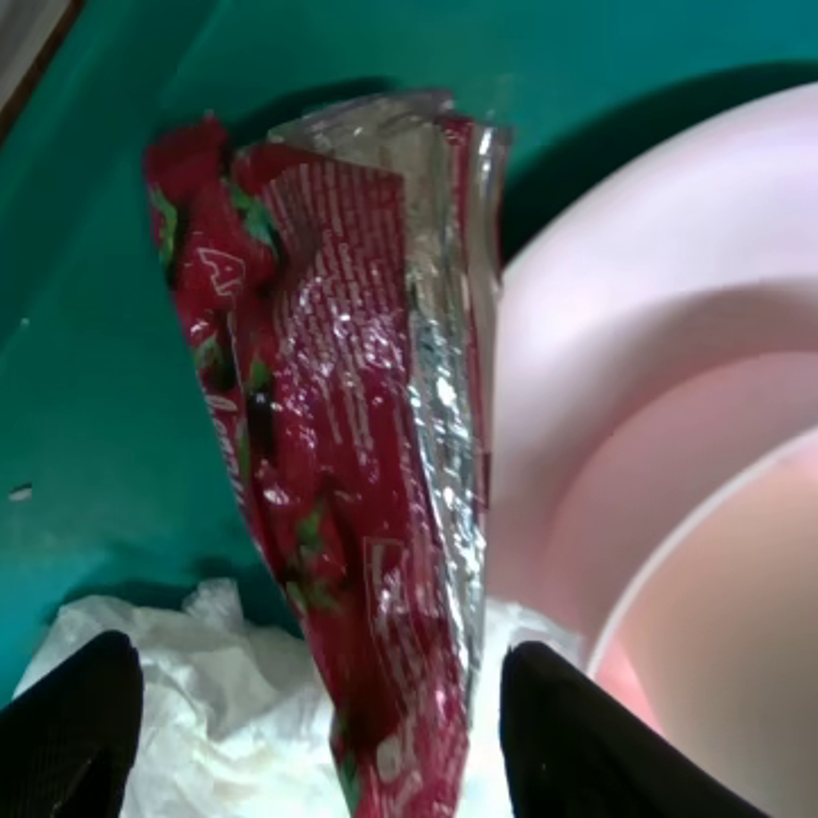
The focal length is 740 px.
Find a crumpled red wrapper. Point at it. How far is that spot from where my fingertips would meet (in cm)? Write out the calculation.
Where the fingertips would meet: pixel (318, 671), depth ≈ 9.5 cm
Crumpled red wrapper: pixel (346, 432), depth ≈ 11.8 cm
Forward = object depth - fingertip depth = 11.8 - 9.5 = 2.3 cm
Right of the fingertips ≈ 0.4 cm
Down from the fingertips ≈ -3.0 cm
Distance = sqrt(forward^2 + right^2 + down^2) = sqrt(2.3^2 + 0.4^2 + (-3.0)^2) = 3.8 cm
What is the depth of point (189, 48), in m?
0.133
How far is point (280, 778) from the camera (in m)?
0.167
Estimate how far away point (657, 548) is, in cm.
13.2
